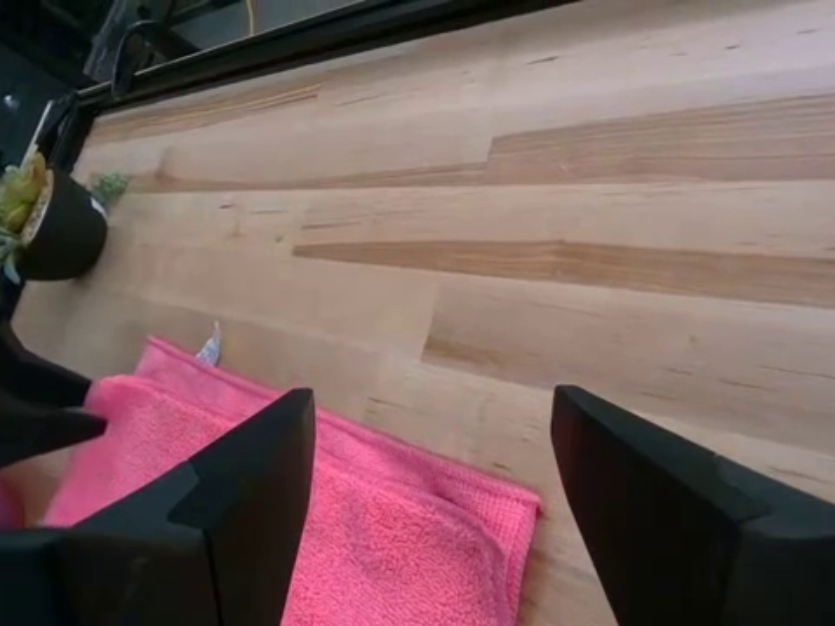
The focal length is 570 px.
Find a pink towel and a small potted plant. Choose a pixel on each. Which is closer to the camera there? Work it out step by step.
Pink towel: pixel (420, 527), depth: about 23.0 cm
Small potted plant: pixel (21, 225), depth: about 45.4 cm
Depths: 23.0 < 45.4
Closer to the camera: pink towel
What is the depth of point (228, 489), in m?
0.067
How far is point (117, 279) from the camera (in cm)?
46.8
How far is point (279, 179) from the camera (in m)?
0.373
